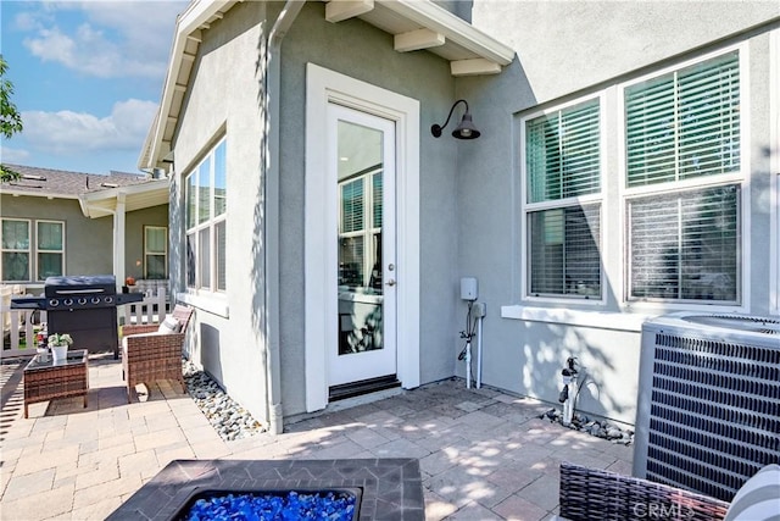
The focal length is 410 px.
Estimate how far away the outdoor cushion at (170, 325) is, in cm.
481.8
